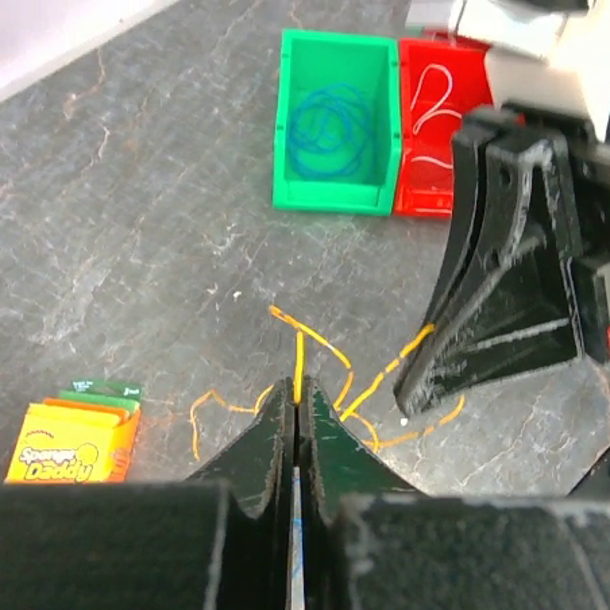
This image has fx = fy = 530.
What's the z-distance of the green bin seen at (338, 142) from the camera? [centimeters] Roughly is fine. Just the number.
59
Width of the green bin seen at (338, 142) please. [centimeters] Roughly is fine. Just the number.
12
From end to end, how long is the green bin seen at (338, 142)? [centimeters] Roughly is fine. Just the number.
18
